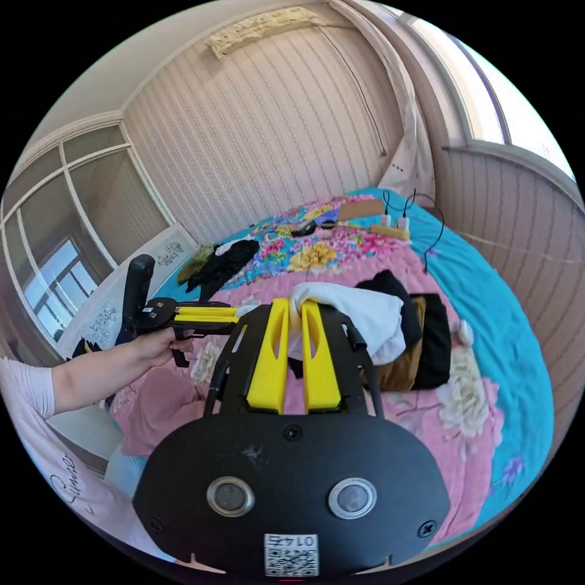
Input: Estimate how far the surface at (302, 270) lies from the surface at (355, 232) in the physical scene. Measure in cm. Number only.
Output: 30.3
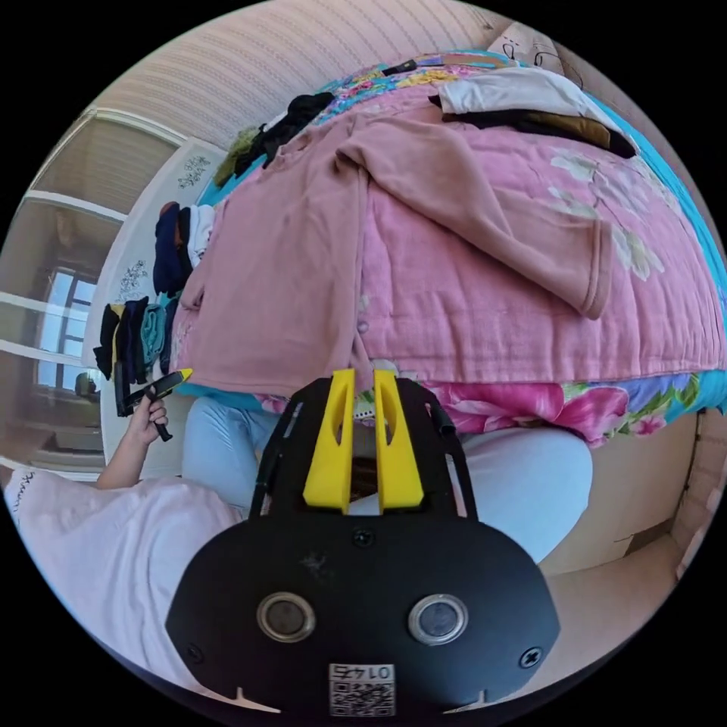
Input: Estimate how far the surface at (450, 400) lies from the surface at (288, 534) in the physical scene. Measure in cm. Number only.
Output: 17.2
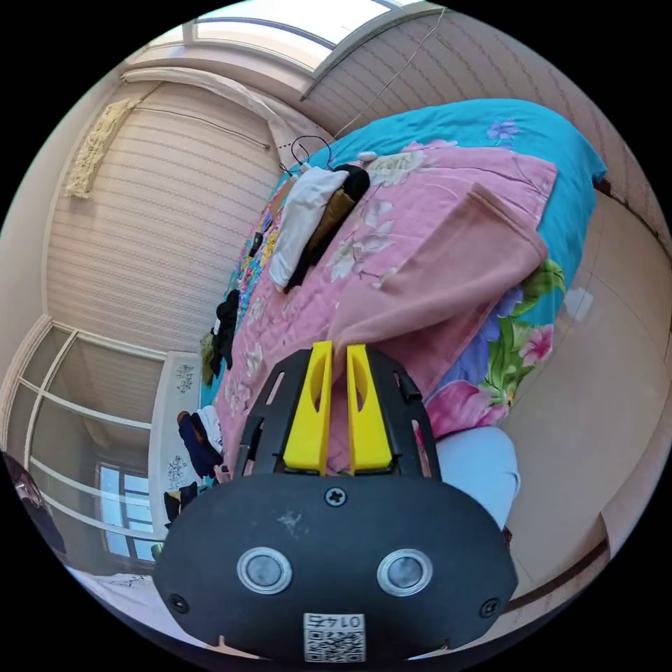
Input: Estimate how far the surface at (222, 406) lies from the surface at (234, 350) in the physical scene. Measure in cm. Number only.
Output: 28.5
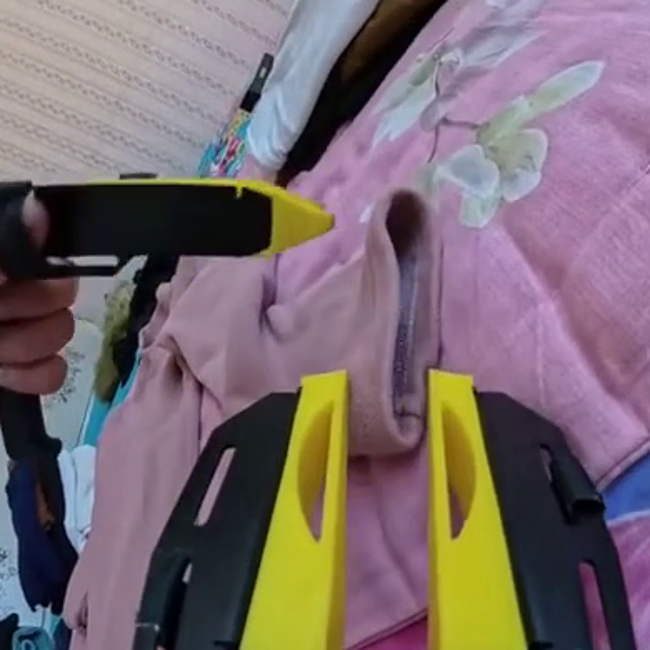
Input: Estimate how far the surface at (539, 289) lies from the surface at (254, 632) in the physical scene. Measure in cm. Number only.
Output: 11.5
